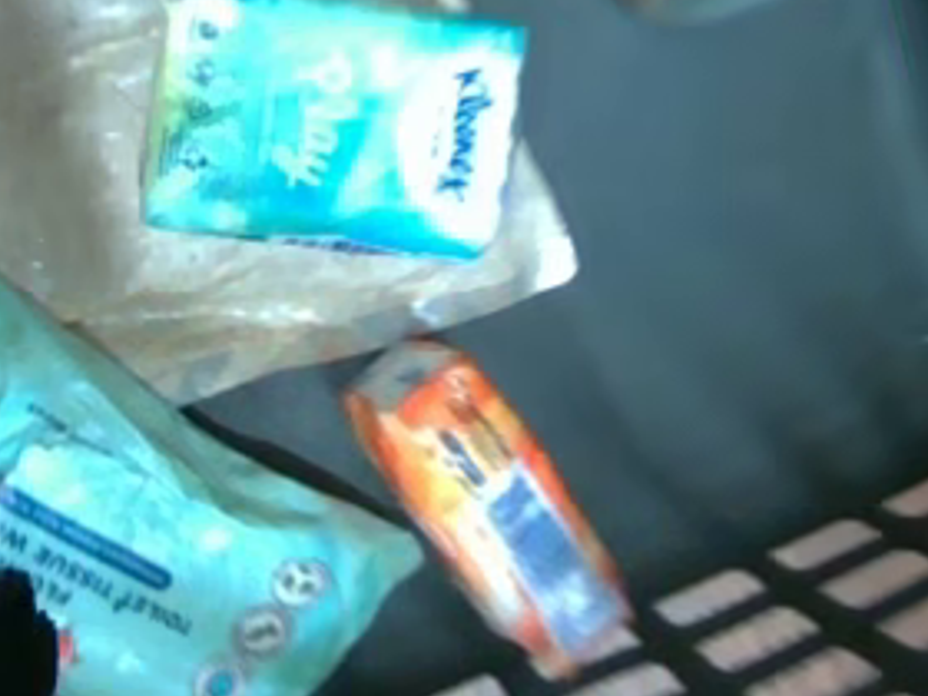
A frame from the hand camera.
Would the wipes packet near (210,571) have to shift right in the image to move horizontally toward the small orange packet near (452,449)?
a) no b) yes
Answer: b
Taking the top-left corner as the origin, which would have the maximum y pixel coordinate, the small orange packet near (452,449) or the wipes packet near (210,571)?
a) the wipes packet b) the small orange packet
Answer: a
